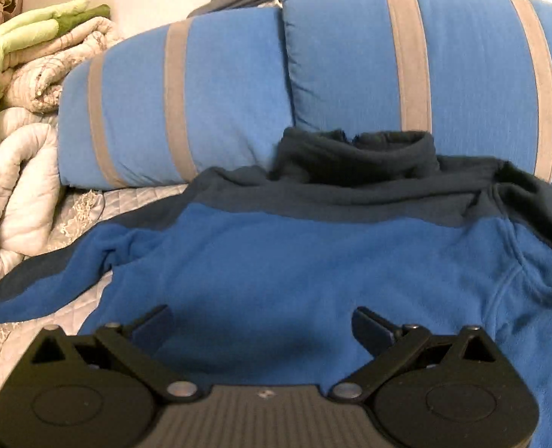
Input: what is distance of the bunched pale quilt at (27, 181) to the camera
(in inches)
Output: 18 inches
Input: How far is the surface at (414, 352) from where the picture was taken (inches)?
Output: 3 inches
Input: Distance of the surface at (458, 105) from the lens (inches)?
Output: 12 inches
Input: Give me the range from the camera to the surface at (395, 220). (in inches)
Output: 12 inches
